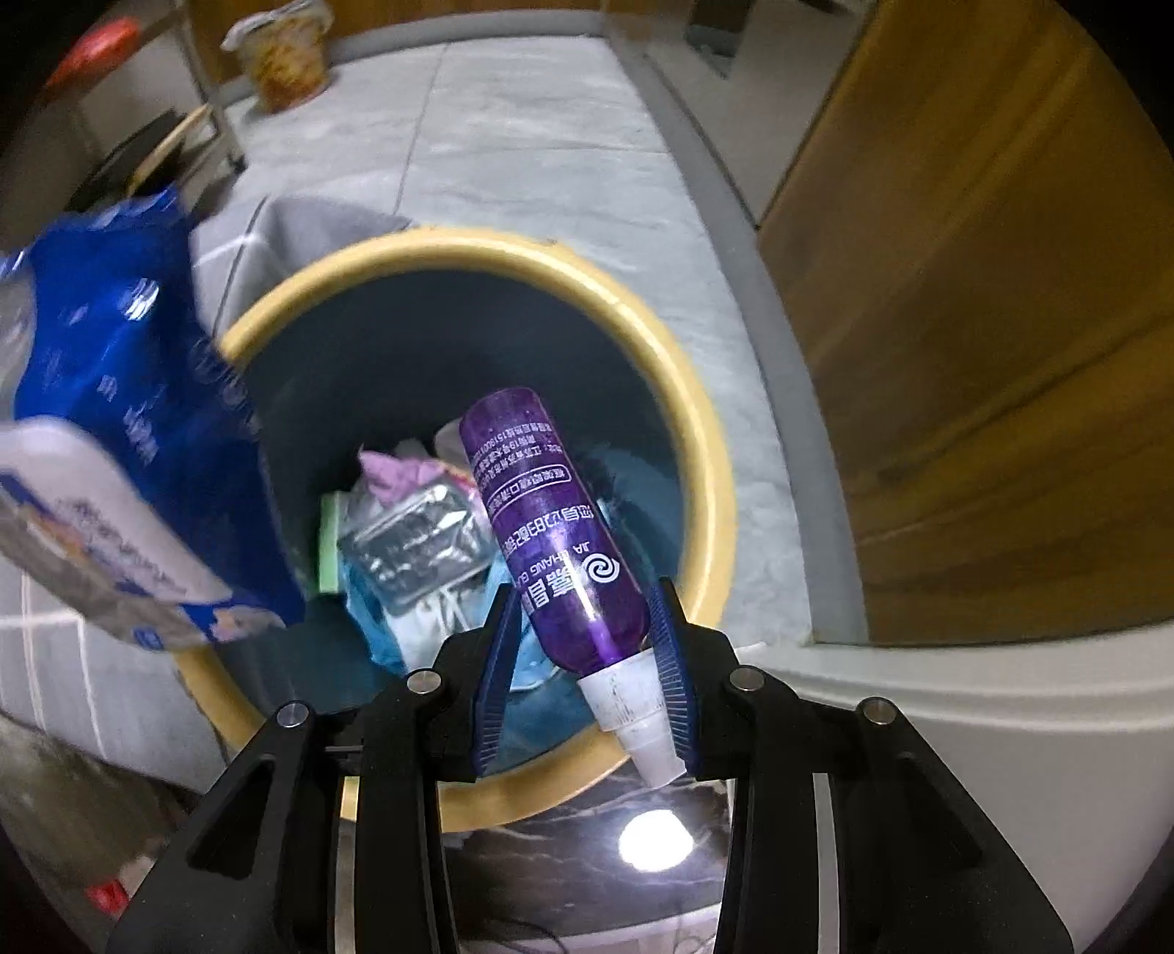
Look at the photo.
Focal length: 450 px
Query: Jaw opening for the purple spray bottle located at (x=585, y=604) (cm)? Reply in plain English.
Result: I'd estimate 2.9 cm.
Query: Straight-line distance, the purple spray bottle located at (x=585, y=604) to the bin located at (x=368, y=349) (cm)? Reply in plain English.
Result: ~20.0 cm
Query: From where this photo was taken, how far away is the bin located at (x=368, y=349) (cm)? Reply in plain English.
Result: That's 22.7 cm.
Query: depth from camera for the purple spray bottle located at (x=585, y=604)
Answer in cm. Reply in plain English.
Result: The purple spray bottle located at (x=585, y=604) sits about 11.2 cm away.
